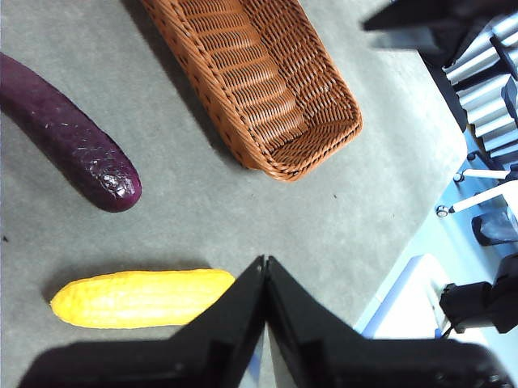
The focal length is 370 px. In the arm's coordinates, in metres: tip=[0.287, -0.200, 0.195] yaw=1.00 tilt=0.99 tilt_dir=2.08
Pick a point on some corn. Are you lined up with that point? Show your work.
Corn: pixel (142, 298)
Spot straight below the gripper: (133, 320)
Error right in the picture ≈ 0.003 m
Error up in the picture ≈ 0.014 m
Picture right, in the arm's axes = (cos(yaw), sin(yaw)) = (cos(1.00), sin(1.00)) = (0.540, 0.841)
Picture up, in the arm's axes = (-sin(yaw), cos(yaw)) = (-0.841, 0.540)
Move = error right × picture right + error up × picture up = 0.003 × (0.540, 0.841) + 0.014 × (-0.841, 0.540) = (-0.010, 0.010) m
New position = tip + move = (0.287, -0.200) + (-0.010, 0.010) = (0.277, -0.190) m
Length of the move = √((-0.010)² + 0.010²) = 0.014 m
Lined up (within 0.02 m)? 0.014 < 0.02, so yes
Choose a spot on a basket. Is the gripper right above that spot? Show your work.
Basket: pixel (252, 77)
Spot straight below the gripper: (133, 320)
Error right in the picture ≈ 0.098 m
Error up in the picture ≈ 0.280 m
Picture right, in the arm's axes = (cos(yaw), sin(yaw)) = (cos(1.00), sin(1.00)) = (0.540, 0.841)
Picture up, in the arm's axes = (-sin(yaw), cos(yaw)) = (-0.841, 0.540)
Move = error right × picture right + error up × picture up = 0.098 × (0.540, 0.841) + 0.280 × (-0.841, 0.540) = (-0.183, 0.234) m
New position = tip + move = (0.287, -0.200) + (-0.183, 0.234) = (0.104, 0.034) m
Length of the move = √((-0.183)² + 0.234²) = 0.297 m
Lined up (within 0.02 m)? 0.297 ≥ 0.02, so no
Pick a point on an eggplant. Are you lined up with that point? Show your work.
Eggplant: pixel (69, 133)
Spot straight below the gripper: (133, 320)
Error right in the picture ≈ -0.065 m
Error up in the picture ≈ 0.118 m
Picture right, in the arm's axes = (cos(yaw), sin(yaw)) = (cos(1.00), sin(1.00)) = (0.540, 0.841)
Picture up, in the arm's axes = (-sin(yaw), cos(yaw)) = (-0.841, 0.540)
Move = error right × picture right + error up × picture up = -0.065 × (0.540, 0.841) + 0.118 × (-0.841, 0.540) = (-0.134, 0.009) m
New position = tip + move = (0.287, -0.200) + (-0.134, 0.009) = (0.153, -0.191) m
Length of the move = √((-0.134)² + 0.009²) = 0.134 m
Lined up (within 0.02 m)? 0.134 ≥ 0.02, so no
